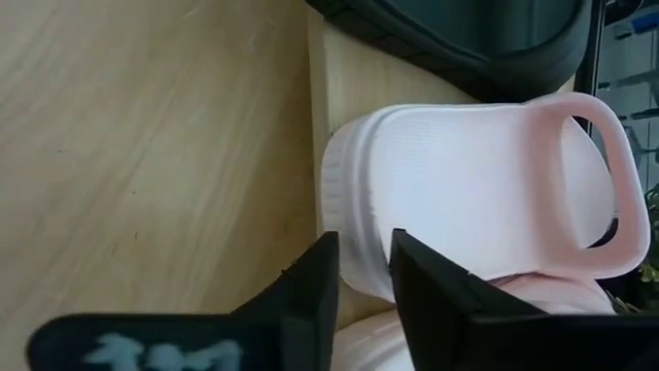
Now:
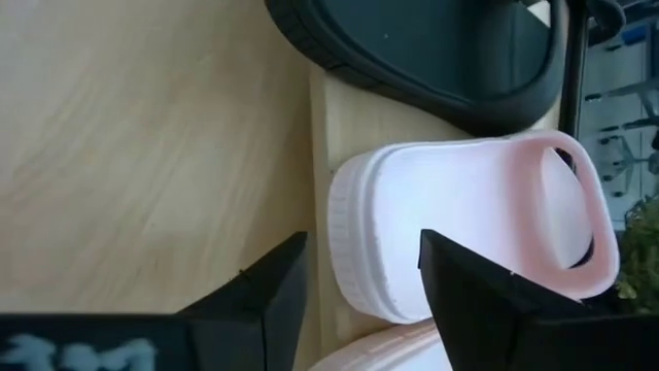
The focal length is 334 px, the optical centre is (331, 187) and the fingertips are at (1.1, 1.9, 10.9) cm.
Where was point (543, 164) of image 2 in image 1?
[563, 133]
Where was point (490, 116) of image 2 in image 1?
[507, 78]
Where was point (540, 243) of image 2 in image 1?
[556, 221]
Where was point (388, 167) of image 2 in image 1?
[388, 129]
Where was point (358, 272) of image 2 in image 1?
[353, 248]
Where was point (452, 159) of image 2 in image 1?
[463, 124]
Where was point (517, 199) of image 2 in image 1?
[534, 172]
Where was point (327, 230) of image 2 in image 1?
[320, 201]
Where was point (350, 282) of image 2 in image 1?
[348, 257]
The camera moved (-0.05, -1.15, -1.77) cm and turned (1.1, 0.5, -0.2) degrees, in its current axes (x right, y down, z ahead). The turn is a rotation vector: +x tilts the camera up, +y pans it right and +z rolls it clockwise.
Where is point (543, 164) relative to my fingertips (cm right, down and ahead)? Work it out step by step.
Same point in image 1: (563, 133)
Lens distortion: small
Without the rotation = (563, 133) rotated by (-1.1, -0.5, 0.2) degrees = (558, 141)
Parallax in y = 141 − 164 = -23 px
Pixels from centre = 141 − 187 = -46 px
Depth = (focal length × move down − pixels from centre × move ahead) / parallax = (334 × (-1.15) − (-46) × (-1.77)) / (-23) = (-384.1 − 81.42) / (-23) = -465.52 / (-23) = 20.2 cm
Right of the camera ≈ 13.0 cm
Down from the camera ≈ -1.4 cm
Offset = (right, down, depth) − fingertips = (13.0, -1.4, 20.2) − (1.1, 1.9, 10.9) = (11.9, -3.3, 9.3) cm
Between the fingers? no
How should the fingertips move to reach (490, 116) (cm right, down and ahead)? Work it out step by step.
Same point in image 1: (507, 78)
Lens distortion: small
Without the rotation = (507, 78) rotated by (-1.1, -0.5, 0.2) degrees = (503, 86)
Parallax in y = 86 − 116 = -30 px
Pixels from centre = 86 − 187 = -101 px
Depth = (focal length × move down − pixels from centre × move ahead) / parallax = (334 × (-1.15) − (-101) × (-1.77)) / (-30) = (-384.1 − 178.77) / (-30) = -562.87 / (-30) = 18.8 cm
Right of the camera = (x − centre x) × depth / focal length = (490 − 331) × 18.8 / 334 = 8.9 cm
Down from the camera = (y − centre y) × depth / focal length = (116 − 187) × 18.8 / 334 = -4.0 cm
Offset = (right, down, depth) − fingertips = (8.9, -4.0, 18.8) − (1.1, 1.9, 10.9) = (7.8, -5.9, 7.9) cm
Between the fingers? no
